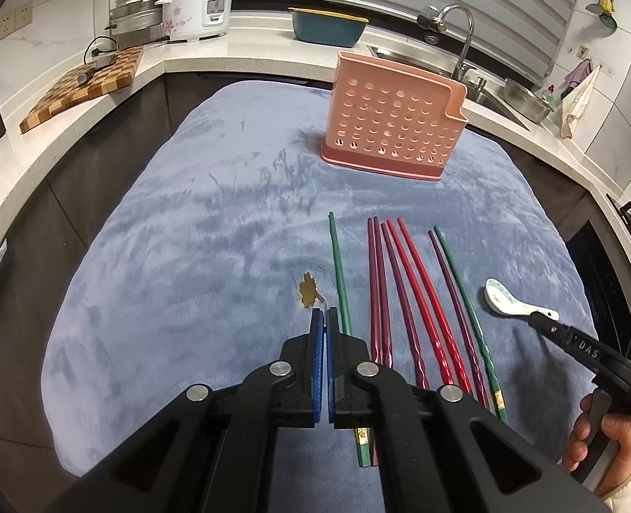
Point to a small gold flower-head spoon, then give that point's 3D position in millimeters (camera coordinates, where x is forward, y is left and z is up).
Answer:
(309, 294), at (226, 5, -32)

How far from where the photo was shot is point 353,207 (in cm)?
29.5

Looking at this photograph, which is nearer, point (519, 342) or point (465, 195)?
point (519, 342)

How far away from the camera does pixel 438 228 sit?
0.297 m

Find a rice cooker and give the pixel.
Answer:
(197,8)

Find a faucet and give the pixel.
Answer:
[470, 28]

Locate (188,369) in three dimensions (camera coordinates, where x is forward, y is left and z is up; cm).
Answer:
(17.4, 9.5, -8.5)

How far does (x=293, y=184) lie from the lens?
0.998 feet

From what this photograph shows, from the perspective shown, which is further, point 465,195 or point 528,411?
point 465,195

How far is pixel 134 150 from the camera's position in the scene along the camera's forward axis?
19.82 inches

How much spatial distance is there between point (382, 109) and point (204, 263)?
258 mm

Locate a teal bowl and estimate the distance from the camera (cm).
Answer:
(327, 27), 60.6 cm

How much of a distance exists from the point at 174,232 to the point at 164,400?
0.155 metres

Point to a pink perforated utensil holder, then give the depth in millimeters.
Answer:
(389, 118), 285 millimeters

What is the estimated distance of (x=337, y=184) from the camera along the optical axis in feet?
1.041

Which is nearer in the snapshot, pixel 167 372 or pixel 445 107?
pixel 167 372

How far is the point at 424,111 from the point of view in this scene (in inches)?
10.79

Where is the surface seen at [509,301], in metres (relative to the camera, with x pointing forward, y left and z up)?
(0.234, -0.208, -0.051)

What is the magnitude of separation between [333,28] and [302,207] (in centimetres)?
73.0

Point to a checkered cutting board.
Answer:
[84, 90]

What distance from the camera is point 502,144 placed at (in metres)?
0.596

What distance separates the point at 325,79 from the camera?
524 mm

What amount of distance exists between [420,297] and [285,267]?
0.419 feet
